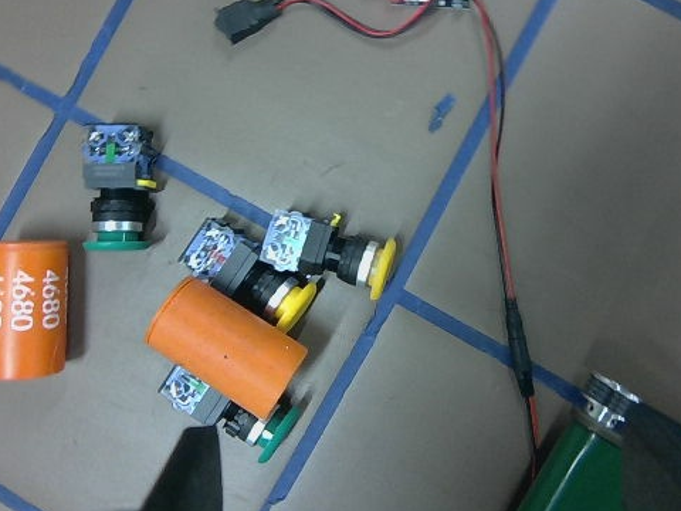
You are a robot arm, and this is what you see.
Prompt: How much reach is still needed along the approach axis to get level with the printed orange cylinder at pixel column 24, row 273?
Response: 222 millimetres

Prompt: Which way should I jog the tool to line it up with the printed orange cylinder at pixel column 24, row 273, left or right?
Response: left

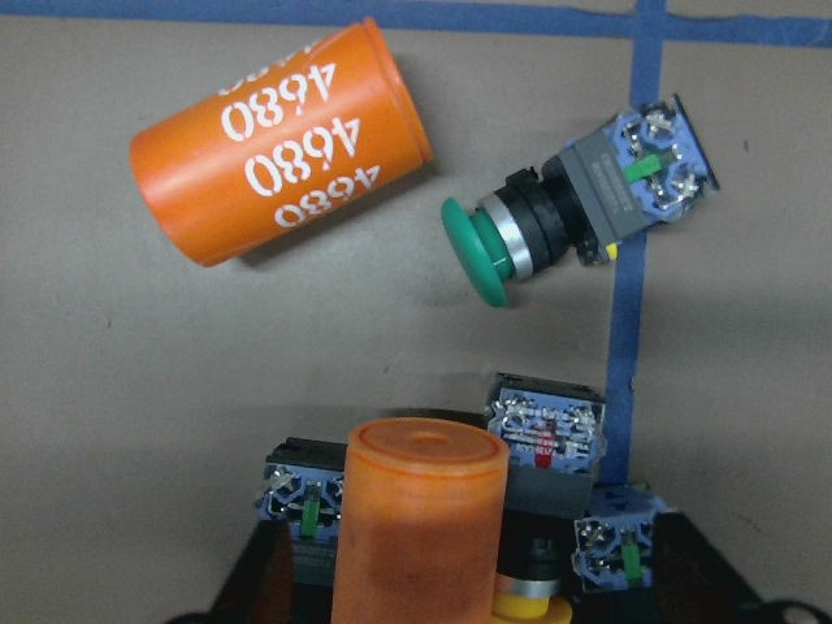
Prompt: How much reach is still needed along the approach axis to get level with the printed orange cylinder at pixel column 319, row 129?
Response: 18 millimetres

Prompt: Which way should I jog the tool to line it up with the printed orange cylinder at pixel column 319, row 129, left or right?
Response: left

